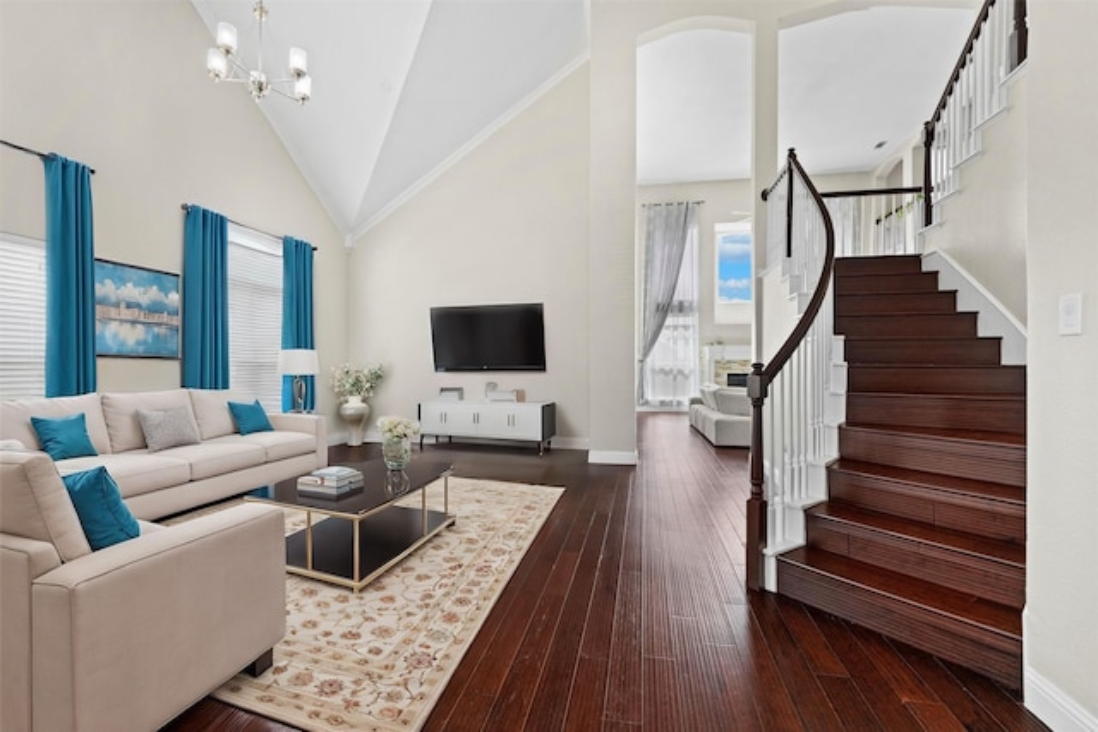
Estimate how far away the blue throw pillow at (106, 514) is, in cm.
135.0
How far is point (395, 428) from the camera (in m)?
2.904
